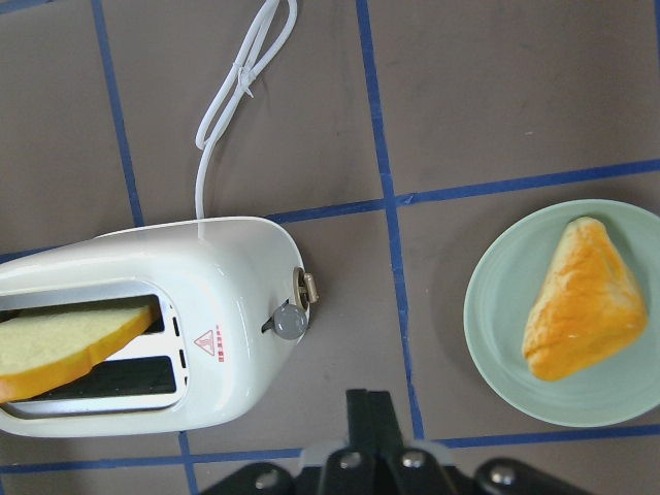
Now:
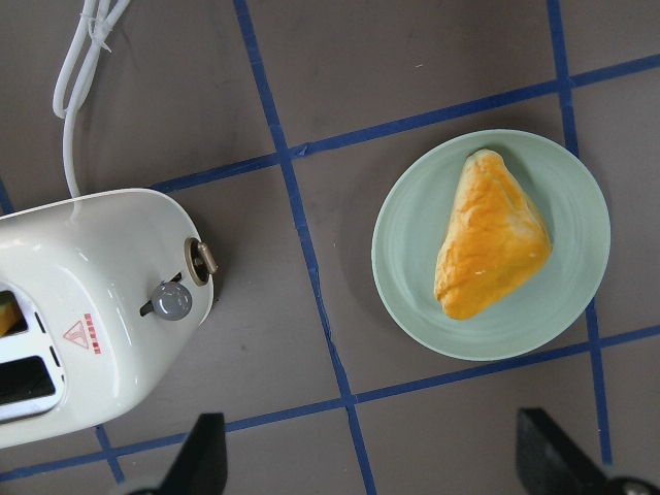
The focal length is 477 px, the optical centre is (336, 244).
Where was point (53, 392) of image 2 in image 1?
[173, 391]
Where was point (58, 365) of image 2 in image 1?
[184, 367]
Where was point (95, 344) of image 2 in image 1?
[220, 353]
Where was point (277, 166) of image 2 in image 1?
[382, 211]
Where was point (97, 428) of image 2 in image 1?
[181, 433]
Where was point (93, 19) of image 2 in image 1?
[242, 68]
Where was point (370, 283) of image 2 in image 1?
[457, 332]
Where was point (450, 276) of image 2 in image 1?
[541, 336]
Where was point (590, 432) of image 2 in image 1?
out of view
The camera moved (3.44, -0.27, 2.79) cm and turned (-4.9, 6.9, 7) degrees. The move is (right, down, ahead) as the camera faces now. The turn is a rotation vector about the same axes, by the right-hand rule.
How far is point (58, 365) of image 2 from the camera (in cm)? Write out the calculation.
In image 1: (184, 367)
Lens distortion: small
Without the rotation = (184, 367) rotated by (4.9, -6.9, -7) degrees = (136, 350)
Parallax in x = 136 − 58 = 78 px
Pixels from centre = 136 − 336 = -200 px
Depth = (focal length × move right − pixels from centre × move ahead) / parallax = (477 × 3.44 − (-200) × 2.79) / 78 = (1640.88 − (-558)) / 78 = 2198.88 / 78 = 28.2 cm
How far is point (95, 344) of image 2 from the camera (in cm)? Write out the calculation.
In image 1: (220, 353)
Lens distortion: small
Without the rotation = (220, 353) rotated by (4.9, -6.9, -7) degrees = (172, 331)
Parallax in x = 172 − 95 = 77 px
Pixels from centre = 172 − 336 = -164 px
Depth = (focal length × move right − pixels from centre × move ahead) / parallax = (477 × 3.44 − (-164) × 2.79) / 77 = (1640.88 − (-457.56)) / 77 = 2098.44 / 77 = 27.3 cm
